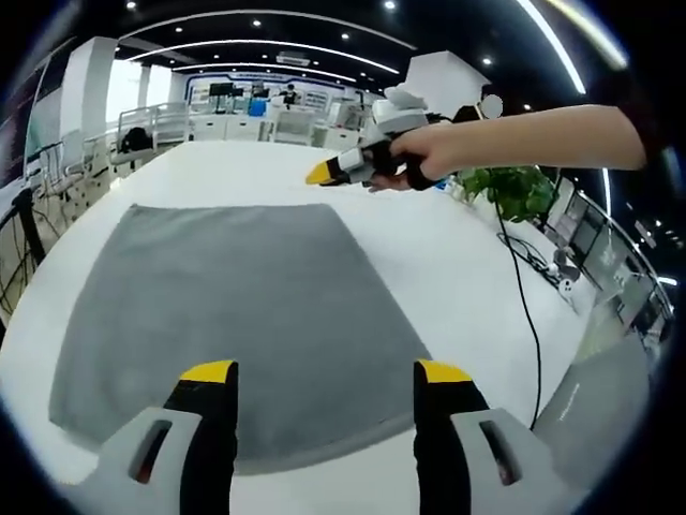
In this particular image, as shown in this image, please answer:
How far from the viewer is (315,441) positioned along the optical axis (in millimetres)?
122

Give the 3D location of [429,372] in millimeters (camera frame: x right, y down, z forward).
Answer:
(45, 53, 93)

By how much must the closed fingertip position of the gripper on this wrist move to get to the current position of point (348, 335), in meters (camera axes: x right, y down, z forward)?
(0.015, 0.020, 0.085)

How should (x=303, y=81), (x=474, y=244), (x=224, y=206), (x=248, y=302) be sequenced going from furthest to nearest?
(x=303, y=81) > (x=474, y=244) > (x=224, y=206) > (x=248, y=302)

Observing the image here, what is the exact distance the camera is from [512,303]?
328 mm

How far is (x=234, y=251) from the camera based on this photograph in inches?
10.46

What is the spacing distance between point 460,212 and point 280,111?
8.495ft

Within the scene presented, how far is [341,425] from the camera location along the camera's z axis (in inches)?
5.37

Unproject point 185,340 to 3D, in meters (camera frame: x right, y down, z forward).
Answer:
(-0.128, 0.068, 0.156)

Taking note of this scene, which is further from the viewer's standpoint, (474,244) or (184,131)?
(184,131)

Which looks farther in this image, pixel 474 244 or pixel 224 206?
pixel 474 244

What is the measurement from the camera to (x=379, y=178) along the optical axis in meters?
0.295

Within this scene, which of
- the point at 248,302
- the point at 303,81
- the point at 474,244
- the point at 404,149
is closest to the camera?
the point at 248,302

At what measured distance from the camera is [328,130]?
2.539 meters

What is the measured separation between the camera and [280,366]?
166mm

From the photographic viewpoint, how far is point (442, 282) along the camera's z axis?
0.321 m

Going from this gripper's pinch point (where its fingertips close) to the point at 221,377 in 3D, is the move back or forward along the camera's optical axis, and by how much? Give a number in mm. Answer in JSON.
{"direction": "back", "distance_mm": 40}

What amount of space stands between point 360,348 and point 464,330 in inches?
5.85

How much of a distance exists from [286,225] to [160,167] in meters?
0.493

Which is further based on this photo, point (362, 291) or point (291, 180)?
point (291, 180)

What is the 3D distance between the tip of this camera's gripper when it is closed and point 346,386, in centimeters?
6.6

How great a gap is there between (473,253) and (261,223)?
17.45 inches

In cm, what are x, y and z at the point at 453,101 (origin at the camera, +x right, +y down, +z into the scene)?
(185.0, -249.9, 252.9)

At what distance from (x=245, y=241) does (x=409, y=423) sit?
0.280 metres

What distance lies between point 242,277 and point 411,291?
0.208m

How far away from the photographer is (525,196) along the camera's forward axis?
22.16 inches

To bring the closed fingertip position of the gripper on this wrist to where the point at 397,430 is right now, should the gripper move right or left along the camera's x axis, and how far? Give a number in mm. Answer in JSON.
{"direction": "right", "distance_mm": 51}
